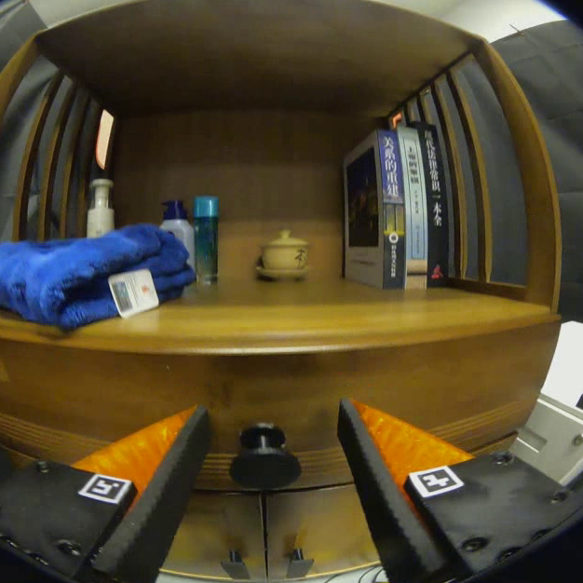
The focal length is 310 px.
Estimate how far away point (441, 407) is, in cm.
18.6
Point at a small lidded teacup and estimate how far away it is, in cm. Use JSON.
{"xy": [284, 254], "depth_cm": 45.4}
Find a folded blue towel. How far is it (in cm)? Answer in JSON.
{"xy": [77, 275], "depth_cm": 16.6}
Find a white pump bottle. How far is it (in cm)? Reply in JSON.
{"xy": [100, 208], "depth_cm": 40.4}
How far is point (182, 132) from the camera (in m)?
0.496
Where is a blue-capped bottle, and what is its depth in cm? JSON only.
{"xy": [176, 224], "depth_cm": 44.1}
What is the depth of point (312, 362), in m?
0.172
